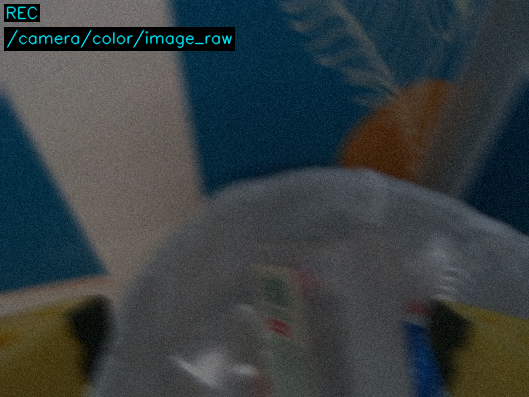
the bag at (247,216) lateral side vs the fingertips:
Left
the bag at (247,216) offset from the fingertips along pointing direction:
5.7 inches
